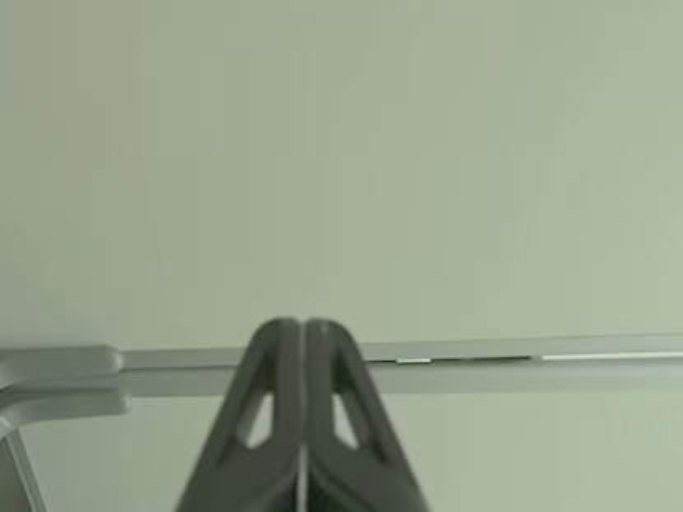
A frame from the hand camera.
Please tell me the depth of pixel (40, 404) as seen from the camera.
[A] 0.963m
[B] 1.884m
[A] 0.963m
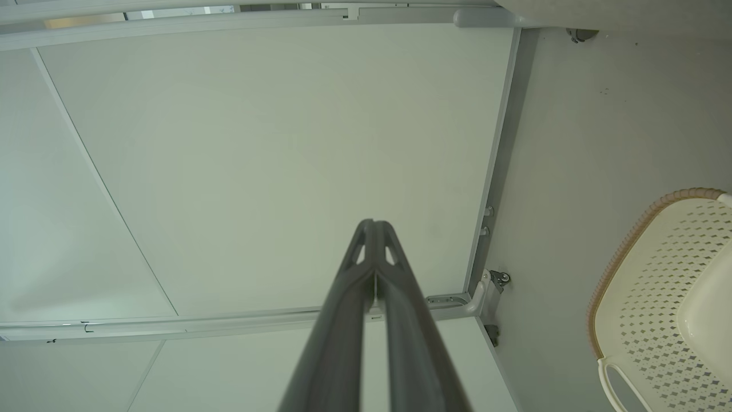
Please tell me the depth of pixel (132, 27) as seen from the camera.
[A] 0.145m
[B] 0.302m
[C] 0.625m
[C] 0.625m
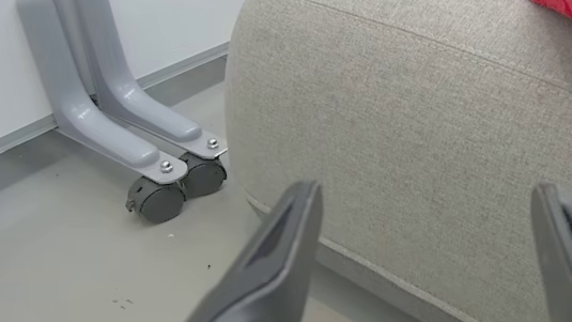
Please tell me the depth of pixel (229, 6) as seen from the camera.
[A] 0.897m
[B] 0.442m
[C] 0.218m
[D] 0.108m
[A] 0.897m
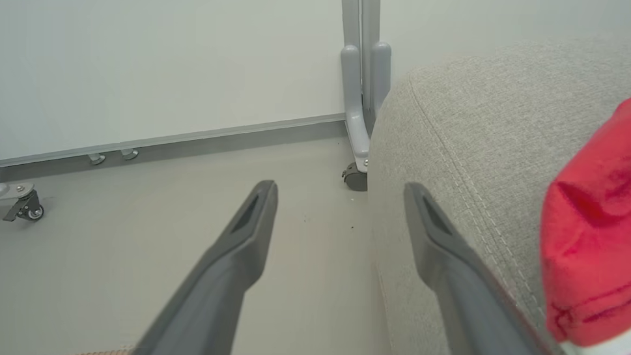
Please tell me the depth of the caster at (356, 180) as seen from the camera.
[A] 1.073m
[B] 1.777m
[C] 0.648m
[C] 0.648m
